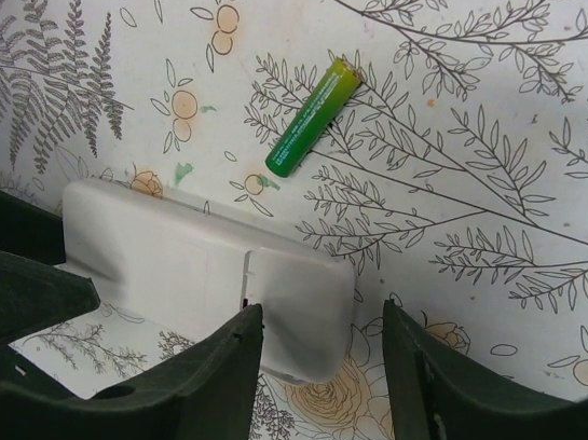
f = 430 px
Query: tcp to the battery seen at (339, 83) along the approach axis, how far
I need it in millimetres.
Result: 43
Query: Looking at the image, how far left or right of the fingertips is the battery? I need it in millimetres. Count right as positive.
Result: 5
